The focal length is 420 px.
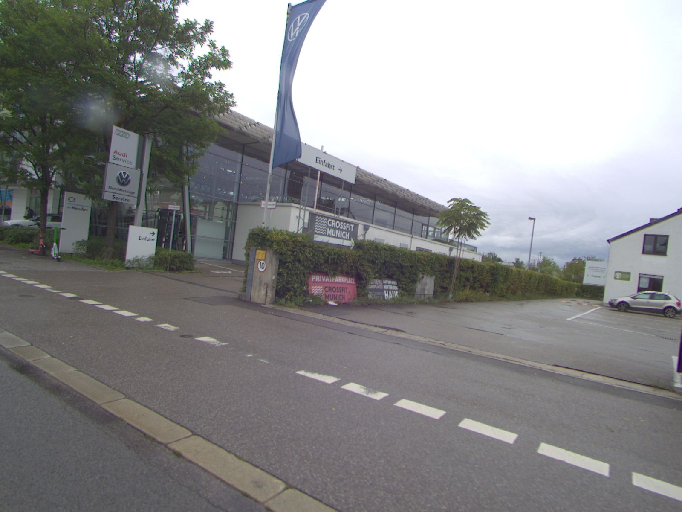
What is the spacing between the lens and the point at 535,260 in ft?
198

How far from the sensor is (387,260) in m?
14.2

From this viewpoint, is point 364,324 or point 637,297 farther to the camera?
point 637,297

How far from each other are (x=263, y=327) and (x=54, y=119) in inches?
731

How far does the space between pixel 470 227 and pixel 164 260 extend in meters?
12.3

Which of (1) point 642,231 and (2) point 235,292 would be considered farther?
(1) point 642,231

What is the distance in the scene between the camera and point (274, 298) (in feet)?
33.1

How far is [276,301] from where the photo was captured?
33.3 feet

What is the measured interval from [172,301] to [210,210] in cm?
1737

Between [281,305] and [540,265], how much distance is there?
6564cm

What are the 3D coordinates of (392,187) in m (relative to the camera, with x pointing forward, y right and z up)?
(32.63, 4.03, 5.10)

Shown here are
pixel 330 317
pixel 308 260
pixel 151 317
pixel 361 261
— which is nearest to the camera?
pixel 151 317

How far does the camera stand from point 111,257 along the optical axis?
16935 millimetres

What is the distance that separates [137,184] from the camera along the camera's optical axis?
15.5 m

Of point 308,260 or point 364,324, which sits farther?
point 308,260

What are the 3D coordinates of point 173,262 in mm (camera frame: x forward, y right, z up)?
(16325, -6323, -244)

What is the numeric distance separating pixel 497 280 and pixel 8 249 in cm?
2375

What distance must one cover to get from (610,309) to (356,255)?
894 inches

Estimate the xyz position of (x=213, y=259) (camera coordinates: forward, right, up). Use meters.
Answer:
(23.44, -6.94, -0.18)

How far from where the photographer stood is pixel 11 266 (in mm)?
12856

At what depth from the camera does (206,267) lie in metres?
19.3

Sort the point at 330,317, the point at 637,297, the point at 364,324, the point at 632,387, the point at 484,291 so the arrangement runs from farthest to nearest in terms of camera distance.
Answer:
the point at 637,297
the point at 484,291
the point at 330,317
the point at 364,324
the point at 632,387

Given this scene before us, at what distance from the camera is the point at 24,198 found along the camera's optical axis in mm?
30593
